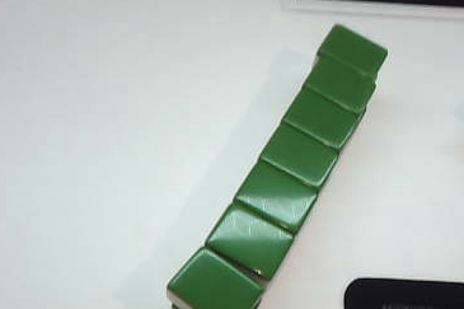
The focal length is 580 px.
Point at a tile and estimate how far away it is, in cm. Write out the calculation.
Position in the image: (247, 239)
Opposite edges: (217, 223), (282, 259)
Apparent size = √((282 − 217)² + (259 − 223)²) = 74 px
Real size ≈ 4.2 cm
Depth = focal length × real size / apparent size = 580 × 4.2 / 74 = 32.9 cm
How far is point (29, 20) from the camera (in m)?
0.417
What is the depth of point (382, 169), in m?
0.423
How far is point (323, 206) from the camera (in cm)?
40.0
